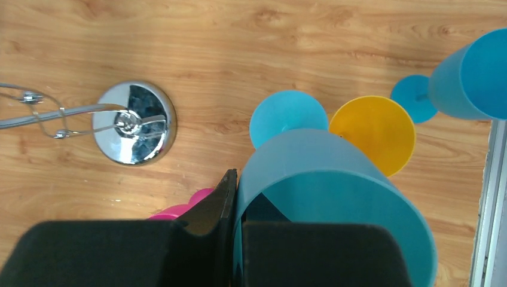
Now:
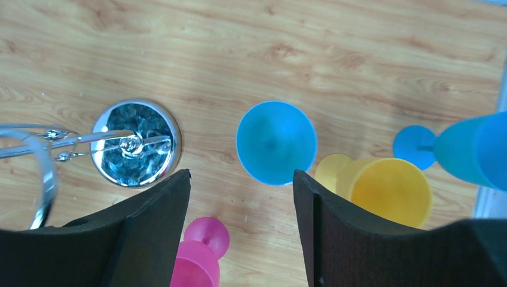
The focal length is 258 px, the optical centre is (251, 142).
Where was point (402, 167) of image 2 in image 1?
[381, 105]
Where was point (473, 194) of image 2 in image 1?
[484, 142]
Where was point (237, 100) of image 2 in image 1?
[225, 71]
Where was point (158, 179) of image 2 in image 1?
[157, 154]
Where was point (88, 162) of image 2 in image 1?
[93, 146]
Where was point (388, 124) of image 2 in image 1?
[384, 77]
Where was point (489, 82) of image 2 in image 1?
[496, 18]
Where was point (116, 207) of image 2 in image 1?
on the gripper
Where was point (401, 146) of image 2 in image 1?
[399, 98]
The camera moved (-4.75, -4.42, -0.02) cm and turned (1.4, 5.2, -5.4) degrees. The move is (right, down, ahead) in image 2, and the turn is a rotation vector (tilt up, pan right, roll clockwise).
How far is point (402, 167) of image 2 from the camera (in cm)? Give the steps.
Same point in image 1: (381, 105)
Lens distortion: small
Corrected for the turn = (381, 105) rotated by (-1.4, -5.2, 5.4) degrees = (355, 124)
Disparity in x = 355 − 402 = -47 px
Pixels from centre = 355 − 251 = 104 px
Depth = (focal length × move right − pixels from centre × move ahead) / disparity = (258 × (-4.75) − 104 × (-0.02)) / (-47) = (-1225.5 − (-2.08)) / (-47) = -1223.42 / (-47) = 26.0 cm
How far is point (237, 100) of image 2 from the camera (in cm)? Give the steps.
Same point in image 1: (225, 71)
Lens distortion: small
Corrected for the turn = (225, 71) rotated by (-1.4, -5.2, 5.4) degrees = (208, 74)
Disparity in x = 208 − 237 = -29 px
Pixels from centre = 208 − 251 = -43 px
Depth = (focal length × move right − pixels from centre × move ahead) / disparity = (258 × (-4.75) − (-43) × (-0.02)) / (-29) = (-1225.5 − 0.86) / (-29) = -1226.36 / (-29) = 42.3 cm
